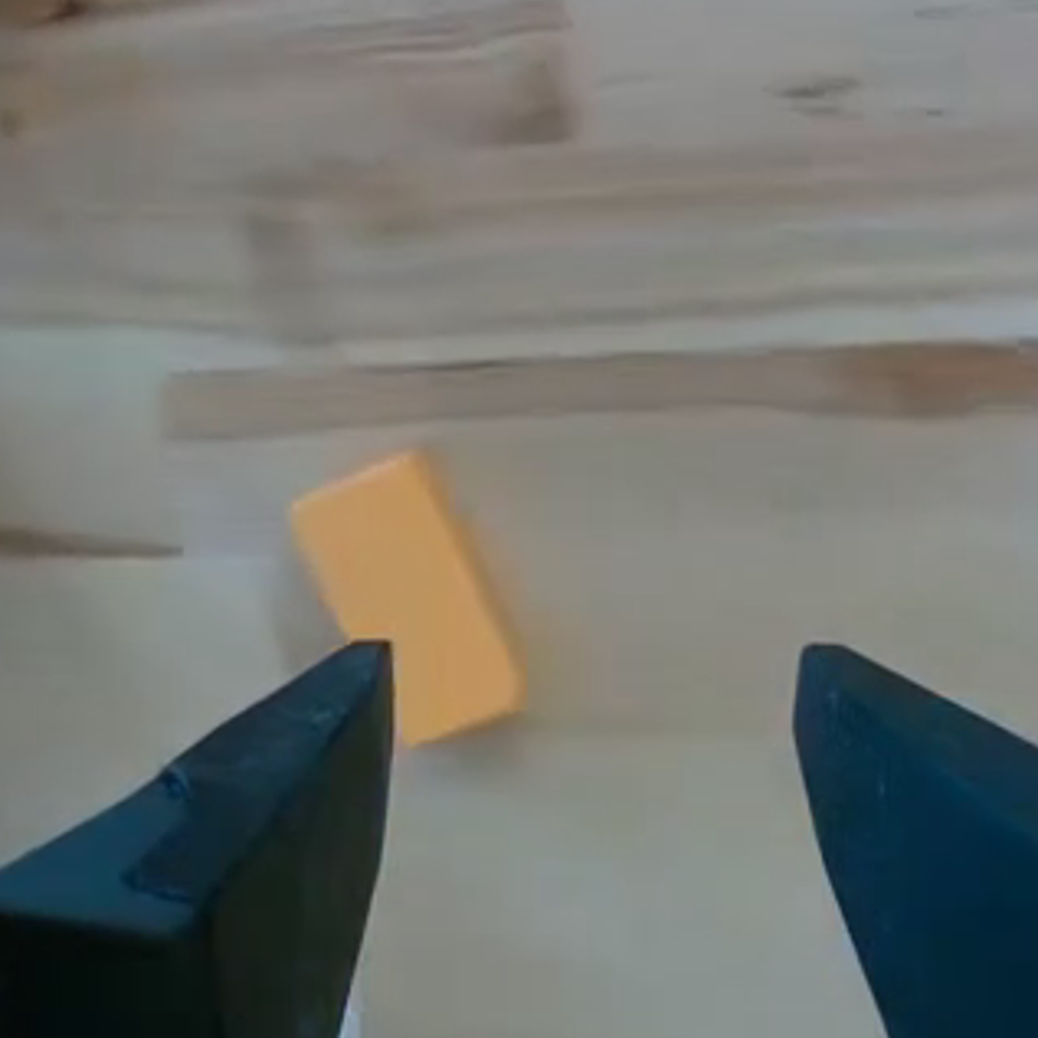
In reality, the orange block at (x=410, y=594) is 1.4 in wide.
